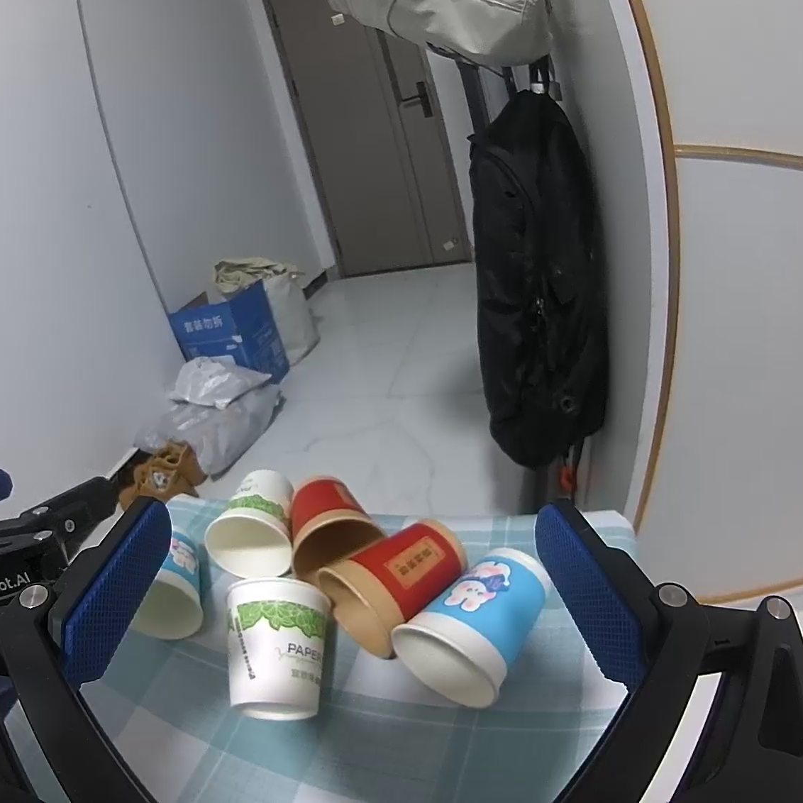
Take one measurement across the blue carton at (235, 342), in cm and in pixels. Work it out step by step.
Physical size ≈ 31.1 cm
Endpoints: (196, 357), (276, 328)
Size in pixels = √((276 − 196)² + (357 − 328)²) = 85 px
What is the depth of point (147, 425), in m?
1.338
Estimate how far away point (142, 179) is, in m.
1.352
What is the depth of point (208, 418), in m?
1.252
